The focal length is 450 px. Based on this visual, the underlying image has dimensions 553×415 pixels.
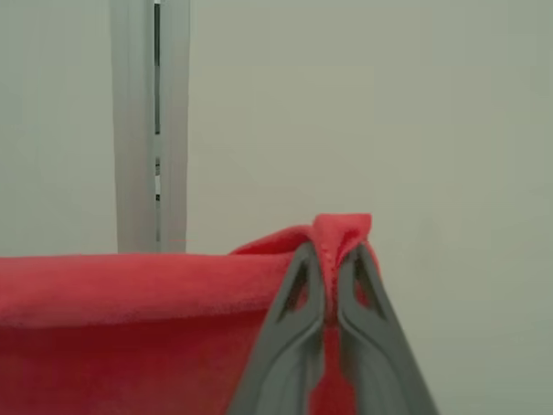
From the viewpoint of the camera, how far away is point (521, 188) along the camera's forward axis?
0.440m

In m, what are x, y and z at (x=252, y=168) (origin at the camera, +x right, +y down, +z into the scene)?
(-0.025, -0.042, 0.482)

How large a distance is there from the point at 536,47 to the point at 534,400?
376 millimetres

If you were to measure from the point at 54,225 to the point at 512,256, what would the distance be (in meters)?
0.513

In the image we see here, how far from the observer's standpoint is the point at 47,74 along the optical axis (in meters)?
0.505

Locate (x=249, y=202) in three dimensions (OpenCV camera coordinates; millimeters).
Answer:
(-30, -6, 490)

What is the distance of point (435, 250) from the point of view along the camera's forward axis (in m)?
0.466

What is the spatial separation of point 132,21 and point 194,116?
0.114 meters

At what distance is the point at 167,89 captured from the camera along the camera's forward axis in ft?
1.583

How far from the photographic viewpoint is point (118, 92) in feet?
1.629

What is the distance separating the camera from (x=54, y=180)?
1.742 feet

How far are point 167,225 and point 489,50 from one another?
379 millimetres

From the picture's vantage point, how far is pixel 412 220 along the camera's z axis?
464mm

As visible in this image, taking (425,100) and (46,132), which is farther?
(46,132)

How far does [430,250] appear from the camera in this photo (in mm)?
466

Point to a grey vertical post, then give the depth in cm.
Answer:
(145, 74), 48.8 cm
